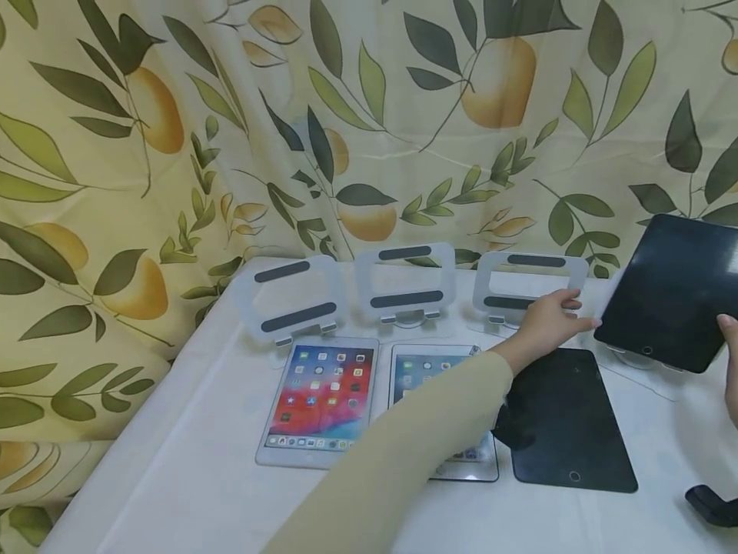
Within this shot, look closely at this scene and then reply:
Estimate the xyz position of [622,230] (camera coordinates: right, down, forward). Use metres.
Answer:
(0.406, -0.083, 0.562)

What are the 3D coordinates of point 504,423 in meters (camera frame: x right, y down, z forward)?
(0.137, 0.164, 0.361)

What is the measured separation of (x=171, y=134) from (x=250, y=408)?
1.425 feet

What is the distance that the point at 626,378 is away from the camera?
489 mm

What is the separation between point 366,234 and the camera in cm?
67.1

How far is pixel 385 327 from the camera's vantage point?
1.964ft

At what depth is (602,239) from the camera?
0.58 metres

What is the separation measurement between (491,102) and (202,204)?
45.9 cm

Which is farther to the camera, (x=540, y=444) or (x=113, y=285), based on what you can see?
(x=113, y=285)

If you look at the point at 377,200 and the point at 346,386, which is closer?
the point at 346,386

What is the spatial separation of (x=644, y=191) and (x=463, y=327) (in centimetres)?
34.4

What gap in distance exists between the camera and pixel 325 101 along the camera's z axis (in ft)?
1.65

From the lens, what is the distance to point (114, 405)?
52.5cm

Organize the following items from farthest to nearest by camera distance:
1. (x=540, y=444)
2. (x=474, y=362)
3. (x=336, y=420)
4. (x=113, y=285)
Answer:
(x=113, y=285), (x=336, y=420), (x=540, y=444), (x=474, y=362)

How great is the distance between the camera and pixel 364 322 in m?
0.60

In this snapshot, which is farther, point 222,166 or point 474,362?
point 222,166

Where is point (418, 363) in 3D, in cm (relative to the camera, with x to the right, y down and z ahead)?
(7.4, 14.2, 54.1)

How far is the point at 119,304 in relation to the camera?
554mm

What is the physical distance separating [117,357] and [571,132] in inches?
27.35

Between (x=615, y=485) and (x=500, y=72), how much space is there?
0.55 m

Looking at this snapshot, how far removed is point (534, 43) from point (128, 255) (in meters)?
0.60

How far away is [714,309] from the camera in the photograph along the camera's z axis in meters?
0.42

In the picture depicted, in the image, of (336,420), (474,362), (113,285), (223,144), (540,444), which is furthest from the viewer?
(223,144)
